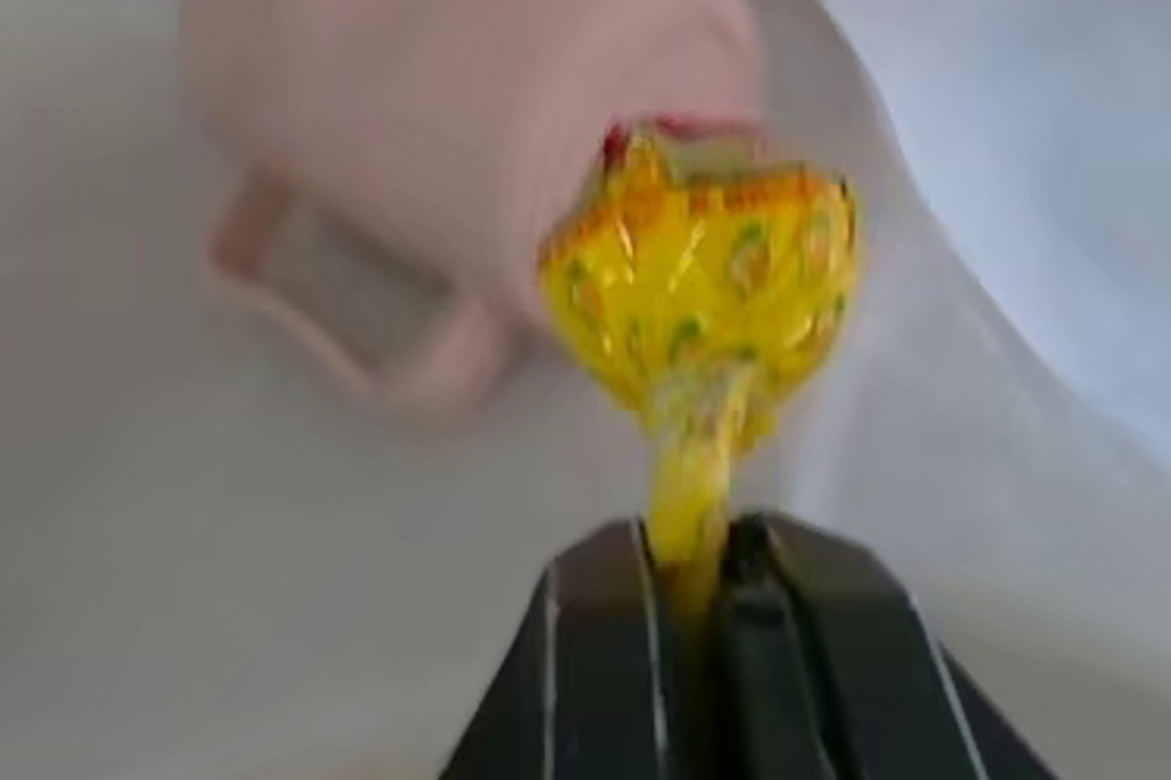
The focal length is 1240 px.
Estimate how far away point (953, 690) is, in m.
0.07
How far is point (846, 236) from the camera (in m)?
0.10
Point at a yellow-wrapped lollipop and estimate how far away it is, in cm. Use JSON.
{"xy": [699, 274], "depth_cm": 9.8}
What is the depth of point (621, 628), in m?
0.07
